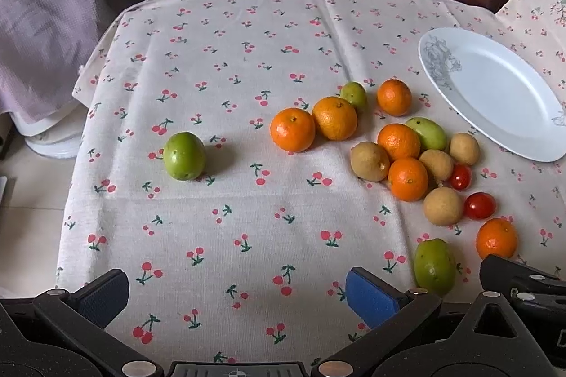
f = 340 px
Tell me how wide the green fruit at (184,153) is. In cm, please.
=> 3cm
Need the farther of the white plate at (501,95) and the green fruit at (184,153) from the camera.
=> the white plate
